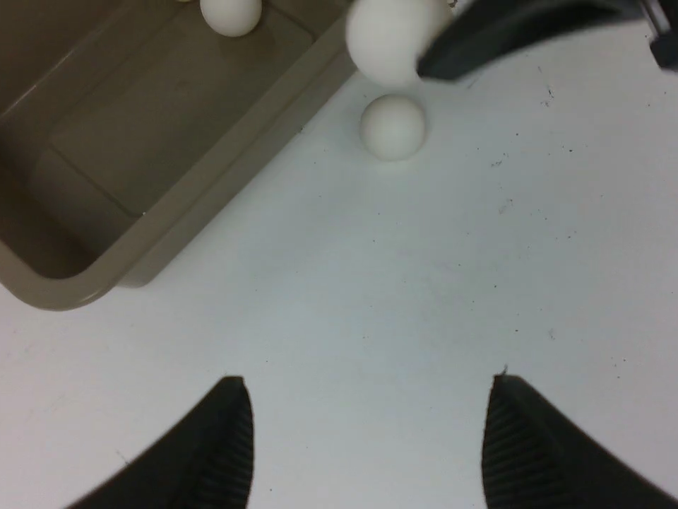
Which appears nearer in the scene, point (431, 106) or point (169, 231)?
point (169, 231)

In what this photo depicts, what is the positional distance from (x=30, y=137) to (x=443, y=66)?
324 millimetres

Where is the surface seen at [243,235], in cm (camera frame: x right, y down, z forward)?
(-6.1, -1.2, 40.5)

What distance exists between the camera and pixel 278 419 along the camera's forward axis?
1.188ft

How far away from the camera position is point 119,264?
0.998 feet

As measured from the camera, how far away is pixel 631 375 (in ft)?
1.161

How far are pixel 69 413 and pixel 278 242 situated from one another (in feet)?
0.515

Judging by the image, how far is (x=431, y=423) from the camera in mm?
354

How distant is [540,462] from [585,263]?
1.034 feet

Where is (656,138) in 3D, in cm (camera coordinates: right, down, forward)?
(20.2, -7.3, 40.4)

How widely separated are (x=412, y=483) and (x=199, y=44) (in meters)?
0.327

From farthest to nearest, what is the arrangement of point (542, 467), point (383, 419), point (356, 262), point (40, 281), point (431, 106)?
point (431, 106)
point (356, 262)
point (383, 419)
point (40, 281)
point (542, 467)

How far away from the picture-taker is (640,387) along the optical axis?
351mm

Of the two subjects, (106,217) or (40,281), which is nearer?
(40,281)

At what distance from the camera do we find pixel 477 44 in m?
0.221

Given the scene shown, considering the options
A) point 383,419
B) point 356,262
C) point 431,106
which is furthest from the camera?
point 431,106

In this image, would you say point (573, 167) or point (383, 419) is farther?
point (573, 167)

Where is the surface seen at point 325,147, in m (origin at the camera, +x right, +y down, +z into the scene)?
(-0.009, -0.071, 0.422)

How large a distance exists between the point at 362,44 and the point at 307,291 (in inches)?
6.90

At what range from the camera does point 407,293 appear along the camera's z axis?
0.382 meters

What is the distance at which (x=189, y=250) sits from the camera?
0.404m

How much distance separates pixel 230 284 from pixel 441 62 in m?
0.212

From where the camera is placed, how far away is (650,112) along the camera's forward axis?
1.347 feet
